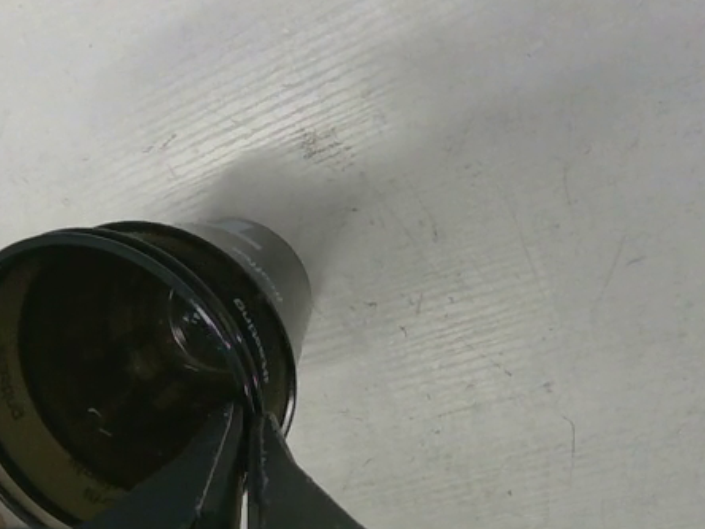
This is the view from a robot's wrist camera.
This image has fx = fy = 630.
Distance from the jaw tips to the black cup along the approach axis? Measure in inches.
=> 2.0
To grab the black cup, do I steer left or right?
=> left
